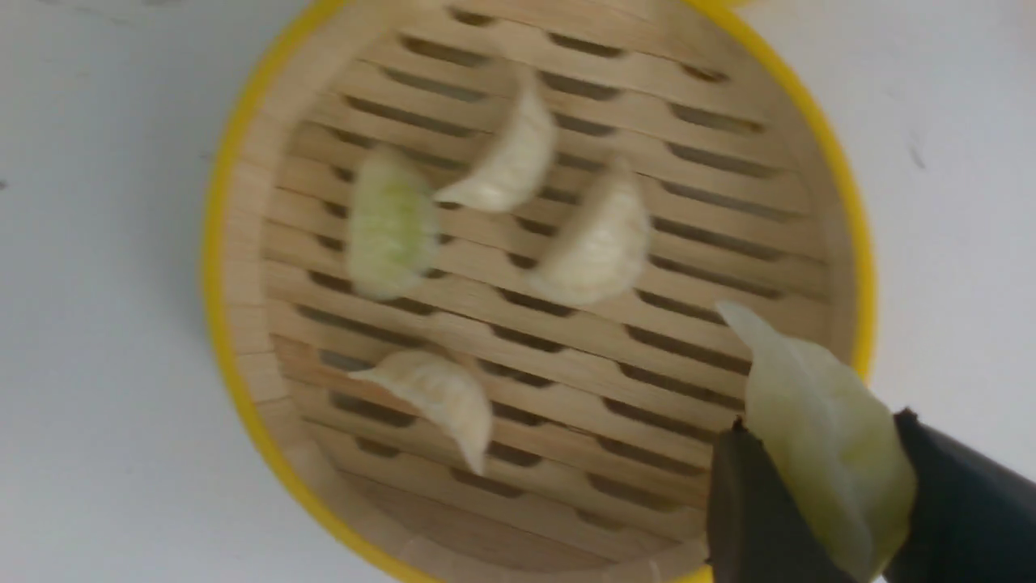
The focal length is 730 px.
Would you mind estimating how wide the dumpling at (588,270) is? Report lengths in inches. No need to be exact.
About 2 in.

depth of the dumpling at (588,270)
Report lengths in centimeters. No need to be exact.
About 26 cm.

